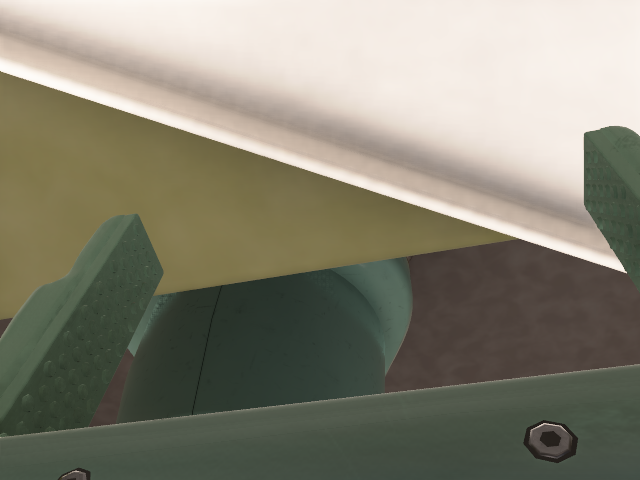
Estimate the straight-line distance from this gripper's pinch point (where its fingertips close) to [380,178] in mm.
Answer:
50

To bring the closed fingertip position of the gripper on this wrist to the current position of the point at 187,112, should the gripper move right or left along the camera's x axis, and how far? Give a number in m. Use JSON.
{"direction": "left", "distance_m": 0.051}

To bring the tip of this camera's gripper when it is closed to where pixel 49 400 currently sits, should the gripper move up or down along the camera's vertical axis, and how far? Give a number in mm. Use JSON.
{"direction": "down", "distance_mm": 38}

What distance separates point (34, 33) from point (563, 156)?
187mm

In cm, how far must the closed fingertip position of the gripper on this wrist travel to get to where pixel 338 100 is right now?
6.8

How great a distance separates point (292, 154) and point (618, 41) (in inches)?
4.34

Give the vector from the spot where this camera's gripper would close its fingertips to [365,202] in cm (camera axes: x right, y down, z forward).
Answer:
(0.9, -0.7, 8.1)

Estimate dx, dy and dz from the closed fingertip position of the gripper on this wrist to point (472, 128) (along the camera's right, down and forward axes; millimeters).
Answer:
(45, -31, 57)

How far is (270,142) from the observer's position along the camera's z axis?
0.19m

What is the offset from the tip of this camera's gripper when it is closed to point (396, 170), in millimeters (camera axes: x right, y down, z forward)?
(18, -16, 56)

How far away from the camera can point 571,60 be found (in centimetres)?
19.5

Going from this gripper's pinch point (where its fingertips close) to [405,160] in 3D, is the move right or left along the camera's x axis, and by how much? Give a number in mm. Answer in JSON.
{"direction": "right", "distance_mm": 22}

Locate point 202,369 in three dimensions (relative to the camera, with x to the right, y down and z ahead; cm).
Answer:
(-13.1, 14.4, 66.4)

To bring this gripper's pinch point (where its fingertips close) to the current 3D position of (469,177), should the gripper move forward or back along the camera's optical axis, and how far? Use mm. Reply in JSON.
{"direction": "forward", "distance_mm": 66}

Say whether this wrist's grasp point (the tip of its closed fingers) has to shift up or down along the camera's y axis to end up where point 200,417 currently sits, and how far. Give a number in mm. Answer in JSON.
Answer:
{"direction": "down", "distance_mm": 29}

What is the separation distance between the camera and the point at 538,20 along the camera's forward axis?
7.44 inches

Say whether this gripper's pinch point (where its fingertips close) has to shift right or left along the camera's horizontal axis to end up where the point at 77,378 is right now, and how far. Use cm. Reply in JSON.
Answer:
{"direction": "left", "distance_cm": 5.7}

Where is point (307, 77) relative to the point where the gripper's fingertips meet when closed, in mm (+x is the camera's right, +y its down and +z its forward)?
(-13, -47, 51)

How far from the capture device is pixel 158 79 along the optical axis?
0.20 metres

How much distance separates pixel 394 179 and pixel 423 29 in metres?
0.05
